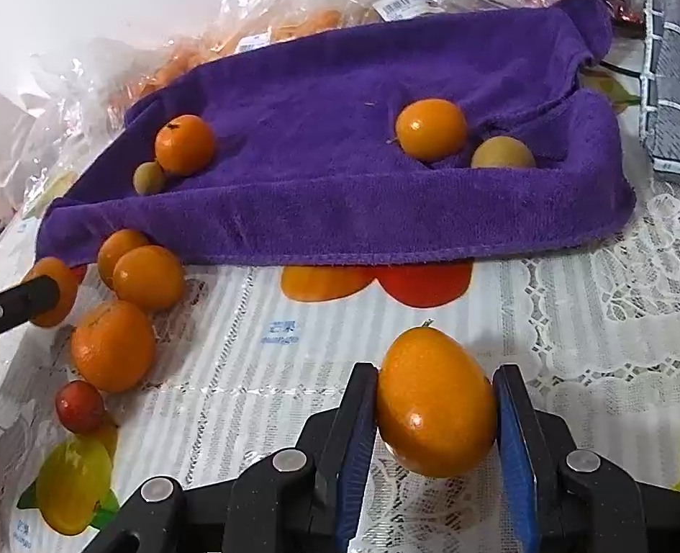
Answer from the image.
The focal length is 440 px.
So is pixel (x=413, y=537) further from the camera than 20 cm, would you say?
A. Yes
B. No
B.

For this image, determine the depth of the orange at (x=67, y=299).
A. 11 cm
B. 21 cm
B.

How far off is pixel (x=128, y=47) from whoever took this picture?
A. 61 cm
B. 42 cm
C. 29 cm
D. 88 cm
B.

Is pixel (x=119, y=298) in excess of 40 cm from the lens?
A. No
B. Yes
A.

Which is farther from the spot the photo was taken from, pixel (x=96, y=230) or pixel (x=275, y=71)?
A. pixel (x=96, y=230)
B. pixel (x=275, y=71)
B.

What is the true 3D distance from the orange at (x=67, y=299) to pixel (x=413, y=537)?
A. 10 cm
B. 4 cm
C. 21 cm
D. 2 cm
C.

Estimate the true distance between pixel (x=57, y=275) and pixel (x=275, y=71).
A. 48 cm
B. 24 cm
B.

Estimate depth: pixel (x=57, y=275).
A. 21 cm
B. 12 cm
A.

